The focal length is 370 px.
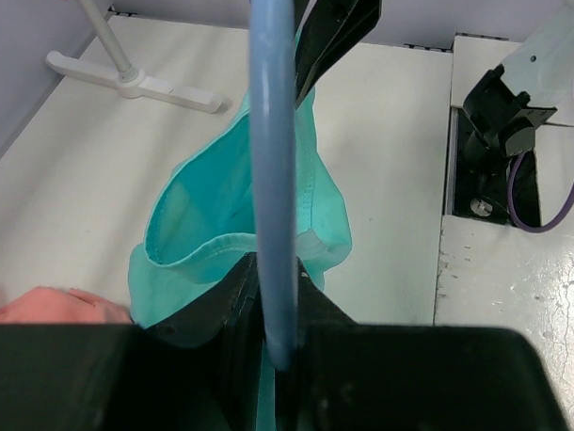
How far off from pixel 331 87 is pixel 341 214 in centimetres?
47.1

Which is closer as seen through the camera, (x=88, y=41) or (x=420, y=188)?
(x=420, y=188)

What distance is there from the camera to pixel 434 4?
65.2 cm

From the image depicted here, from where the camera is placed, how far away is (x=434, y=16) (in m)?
0.67

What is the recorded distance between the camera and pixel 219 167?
0.23 metres

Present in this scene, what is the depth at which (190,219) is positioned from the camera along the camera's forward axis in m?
0.23

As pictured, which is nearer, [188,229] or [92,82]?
[188,229]

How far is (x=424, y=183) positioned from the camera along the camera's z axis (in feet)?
1.75

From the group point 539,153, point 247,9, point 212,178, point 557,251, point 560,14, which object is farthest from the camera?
point 247,9

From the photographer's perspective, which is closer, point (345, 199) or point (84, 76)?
point (345, 199)

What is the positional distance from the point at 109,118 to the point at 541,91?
0.63 meters

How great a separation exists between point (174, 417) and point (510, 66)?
481 mm

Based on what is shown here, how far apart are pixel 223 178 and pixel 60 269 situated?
388 mm

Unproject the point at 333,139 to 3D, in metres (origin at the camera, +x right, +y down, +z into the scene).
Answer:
(0.073, -0.119, 0.581)

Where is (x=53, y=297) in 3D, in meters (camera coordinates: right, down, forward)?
(-0.296, 0.104, 0.457)

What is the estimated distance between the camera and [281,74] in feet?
0.22

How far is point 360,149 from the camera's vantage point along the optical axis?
570 mm

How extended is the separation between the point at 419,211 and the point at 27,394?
20.63 inches

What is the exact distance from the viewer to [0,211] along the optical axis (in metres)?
0.55

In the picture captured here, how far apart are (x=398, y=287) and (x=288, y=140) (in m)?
0.43

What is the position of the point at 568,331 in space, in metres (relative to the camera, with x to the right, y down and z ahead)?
(0.327, 0.135, 0.422)

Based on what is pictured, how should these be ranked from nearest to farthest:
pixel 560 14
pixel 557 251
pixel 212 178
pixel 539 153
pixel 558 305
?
pixel 212 178 < pixel 560 14 < pixel 558 305 < pixel 557 251 < pixel 539 153

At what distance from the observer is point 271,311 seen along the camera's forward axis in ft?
0.26
